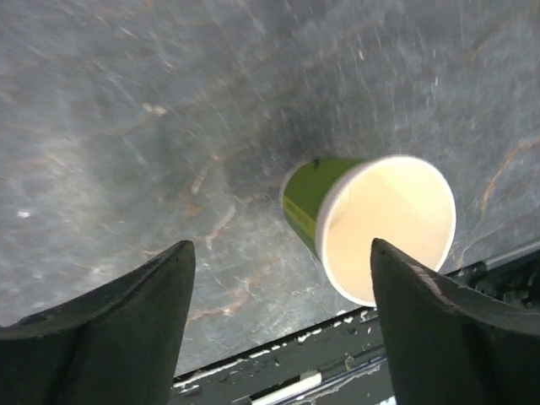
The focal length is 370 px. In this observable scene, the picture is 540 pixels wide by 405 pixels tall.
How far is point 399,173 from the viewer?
203 mm

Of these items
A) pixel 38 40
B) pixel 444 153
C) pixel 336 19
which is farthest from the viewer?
pixel 444 153

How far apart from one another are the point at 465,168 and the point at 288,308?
21.8 cm

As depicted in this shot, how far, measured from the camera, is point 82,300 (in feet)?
0.30

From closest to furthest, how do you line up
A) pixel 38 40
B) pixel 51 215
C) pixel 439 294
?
1. pixel 439 294
2. pixel 38 40
3. pixel 51 215

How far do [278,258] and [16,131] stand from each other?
0.20 meters

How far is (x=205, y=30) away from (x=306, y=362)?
0.961 ft

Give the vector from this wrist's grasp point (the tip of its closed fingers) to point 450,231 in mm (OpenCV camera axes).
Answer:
(104, -2, 65)

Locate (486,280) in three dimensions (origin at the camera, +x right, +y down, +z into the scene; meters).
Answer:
(0.236, 0.085, 0.385)

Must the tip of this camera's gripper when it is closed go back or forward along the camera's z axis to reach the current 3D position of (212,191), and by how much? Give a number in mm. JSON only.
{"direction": "forward", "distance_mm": 129}

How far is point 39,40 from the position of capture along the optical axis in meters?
0.23

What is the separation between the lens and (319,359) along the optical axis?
0.34 metres

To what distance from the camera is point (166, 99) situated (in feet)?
0.83

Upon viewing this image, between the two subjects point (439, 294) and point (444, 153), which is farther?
point (444, 153)

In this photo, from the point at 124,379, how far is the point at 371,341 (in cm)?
32.1

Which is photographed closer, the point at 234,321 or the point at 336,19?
the point at 336,19

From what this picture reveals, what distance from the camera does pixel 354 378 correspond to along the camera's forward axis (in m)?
0.36

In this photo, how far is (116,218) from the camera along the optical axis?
26.1cm

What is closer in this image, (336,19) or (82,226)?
(82,226)

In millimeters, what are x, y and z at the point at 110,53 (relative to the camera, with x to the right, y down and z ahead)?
(-103, -96, 238)

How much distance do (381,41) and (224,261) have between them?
0.718 ft

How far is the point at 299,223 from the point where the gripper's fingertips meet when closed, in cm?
9.5

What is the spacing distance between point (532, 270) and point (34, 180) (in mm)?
486

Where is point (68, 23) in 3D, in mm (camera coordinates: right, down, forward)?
(-123, -110, 227)

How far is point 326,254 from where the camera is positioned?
197 millimetres

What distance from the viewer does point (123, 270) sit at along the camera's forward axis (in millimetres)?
271

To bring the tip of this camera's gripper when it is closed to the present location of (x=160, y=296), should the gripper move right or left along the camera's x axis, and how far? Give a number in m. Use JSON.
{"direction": "left", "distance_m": 0.037}
